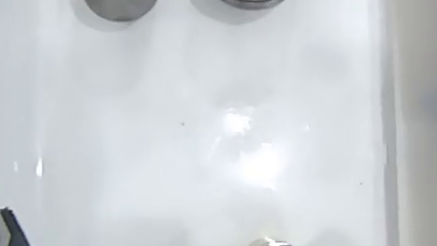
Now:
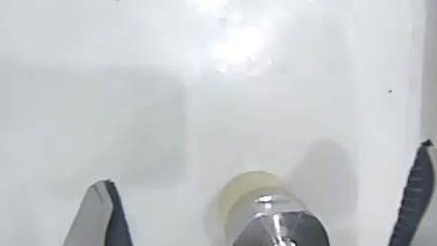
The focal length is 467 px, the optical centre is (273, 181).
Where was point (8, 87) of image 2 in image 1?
[109, 180]
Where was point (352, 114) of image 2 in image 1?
[336, 200]
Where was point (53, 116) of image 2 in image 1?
[136, 199]
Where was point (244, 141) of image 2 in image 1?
[261, 218]
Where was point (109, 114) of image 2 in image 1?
[172, 198]
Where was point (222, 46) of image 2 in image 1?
[248, 155]
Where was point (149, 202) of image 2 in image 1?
out of view
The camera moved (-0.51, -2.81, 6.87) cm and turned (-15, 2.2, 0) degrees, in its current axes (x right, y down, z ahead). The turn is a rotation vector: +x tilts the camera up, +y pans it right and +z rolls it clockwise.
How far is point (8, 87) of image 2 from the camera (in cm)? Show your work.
Same point in image 1: (109, 180)
Lens distortion: small
Corrected for the turn = (109, 180) rotated by (15, -2.2, 0) degrees = (82, 54)
Shift in x = 82 - 8 = 74 px
Pixels from centre = 82 - 273 = -191 px
Depth = (focal length * move right - pixels from centre * move ahead) / shift = (467 * (-0.51) - (-191) * 6.87) / 74 = (-238.17 - (-1312.17)) / 74 = 1074 / 74 = 14.5 cm
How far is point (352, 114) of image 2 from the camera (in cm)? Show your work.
Same point in image 1: (336, 200)
Lens distortion: small
Corrected for the turn = (336, 200) rotated by (15, -2.2, 0) degrees = (319, 76)
Shift in y = 76 - 114 = -38 px
Pixels from centre = 76 - 181 = -105 px
Depth = (focal length * move down - pixels from centre * move ahead) / shift = (467 * (-2.81) - (-105) * 6.87) / (-38) = (-1312.27 - (-721.35)) / (-38) = -590.92 / (-38) = 15.6 cm
